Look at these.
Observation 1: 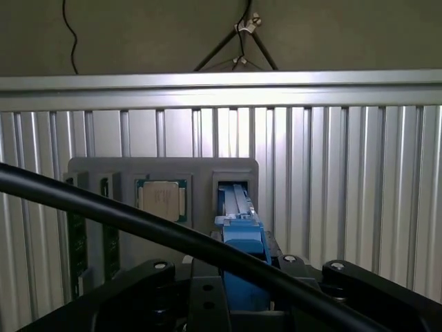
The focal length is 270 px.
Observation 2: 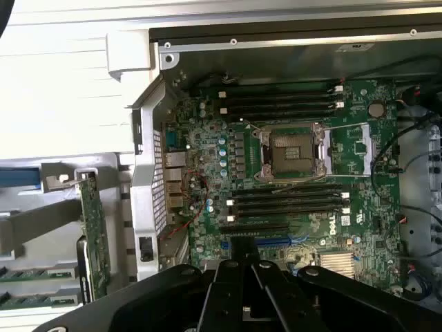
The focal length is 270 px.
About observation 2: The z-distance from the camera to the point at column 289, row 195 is 36.1cm.
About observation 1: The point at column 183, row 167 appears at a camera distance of 28.9cm.
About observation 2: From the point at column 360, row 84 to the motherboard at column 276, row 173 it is 16.3cm.
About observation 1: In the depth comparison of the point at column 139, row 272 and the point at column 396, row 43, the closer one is the point at column 139, row 272.
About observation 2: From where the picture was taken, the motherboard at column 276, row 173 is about 36.1cm away.
